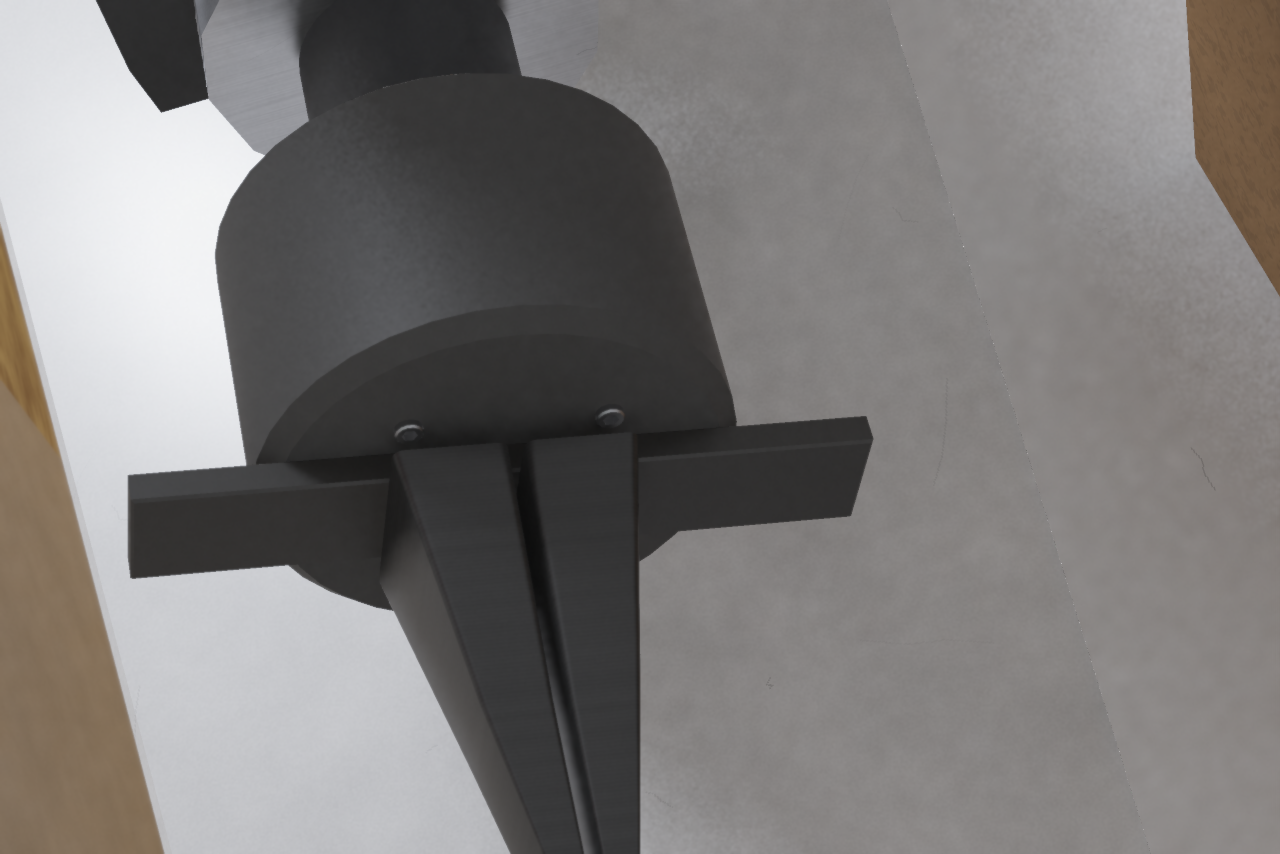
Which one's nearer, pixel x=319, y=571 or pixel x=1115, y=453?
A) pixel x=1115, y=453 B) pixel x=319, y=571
B
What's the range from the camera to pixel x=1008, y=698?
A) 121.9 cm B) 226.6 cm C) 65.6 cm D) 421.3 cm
C
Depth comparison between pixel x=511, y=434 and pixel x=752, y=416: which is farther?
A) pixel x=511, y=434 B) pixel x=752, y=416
B
